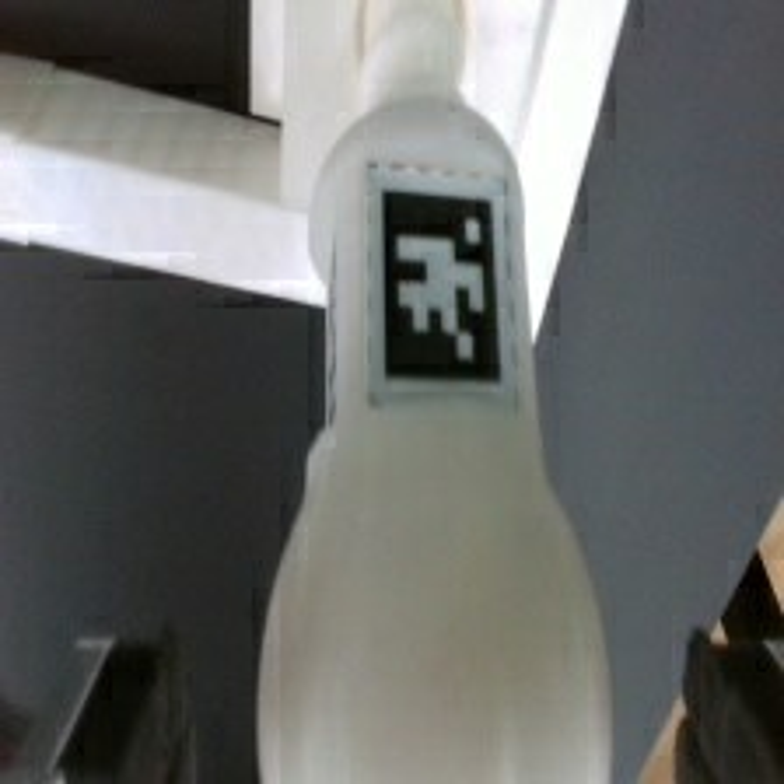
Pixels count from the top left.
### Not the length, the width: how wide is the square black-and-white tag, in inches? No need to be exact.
1 inch

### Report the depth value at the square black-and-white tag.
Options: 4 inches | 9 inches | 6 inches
4 inches

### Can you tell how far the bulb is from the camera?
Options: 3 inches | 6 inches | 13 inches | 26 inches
3 inches

